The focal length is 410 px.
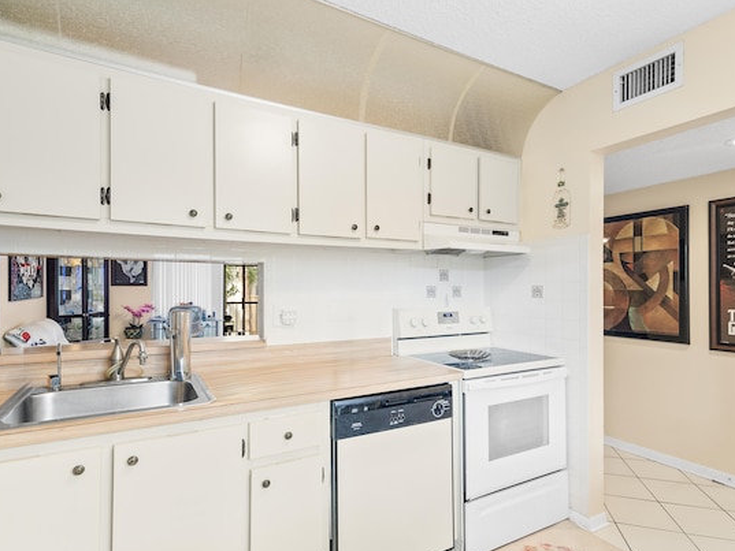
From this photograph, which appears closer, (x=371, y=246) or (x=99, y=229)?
(x=99, y=229)

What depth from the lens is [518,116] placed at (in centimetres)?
268

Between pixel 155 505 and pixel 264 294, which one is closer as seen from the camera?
pixel 155 505

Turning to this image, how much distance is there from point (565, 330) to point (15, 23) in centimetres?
302

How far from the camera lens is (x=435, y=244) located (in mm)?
2412

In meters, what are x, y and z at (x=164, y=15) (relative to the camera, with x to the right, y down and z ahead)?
(-0.85, -1.09, 1.73)

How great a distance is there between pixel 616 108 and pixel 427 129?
1.02 metres

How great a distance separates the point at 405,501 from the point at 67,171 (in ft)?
6.56

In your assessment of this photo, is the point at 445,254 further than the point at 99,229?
Yes

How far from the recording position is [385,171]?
2.32 m

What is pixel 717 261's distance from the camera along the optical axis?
9.76 feet

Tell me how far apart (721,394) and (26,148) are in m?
4.31

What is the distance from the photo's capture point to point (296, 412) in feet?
5.50

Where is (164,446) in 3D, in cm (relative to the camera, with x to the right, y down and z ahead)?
(-71, 60, 143)

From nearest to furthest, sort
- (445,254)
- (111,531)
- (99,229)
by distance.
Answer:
(111,531) → (99,229) → (445,254)

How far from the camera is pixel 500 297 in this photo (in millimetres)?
2953

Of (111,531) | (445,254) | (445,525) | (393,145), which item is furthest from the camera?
(445,254)

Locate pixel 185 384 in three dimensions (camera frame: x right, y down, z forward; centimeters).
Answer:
(-82, 49, 185)

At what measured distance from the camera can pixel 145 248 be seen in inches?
79.9

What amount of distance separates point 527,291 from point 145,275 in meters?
2.29

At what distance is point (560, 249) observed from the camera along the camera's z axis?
8.40 ft

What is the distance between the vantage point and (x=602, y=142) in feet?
7.55

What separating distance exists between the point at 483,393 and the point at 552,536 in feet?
3.11
